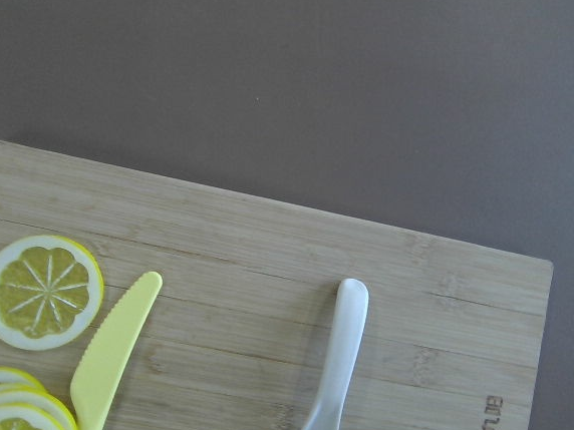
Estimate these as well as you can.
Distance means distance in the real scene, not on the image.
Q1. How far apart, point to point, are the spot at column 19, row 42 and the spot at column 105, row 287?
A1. approximately 15.0 centimetres

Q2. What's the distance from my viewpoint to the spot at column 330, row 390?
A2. approximately 24.3 centimetres

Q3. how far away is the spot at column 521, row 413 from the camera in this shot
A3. approximately 27.2 centimetres

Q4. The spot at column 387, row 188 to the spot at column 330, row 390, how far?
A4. approximately 12.2 centimetres

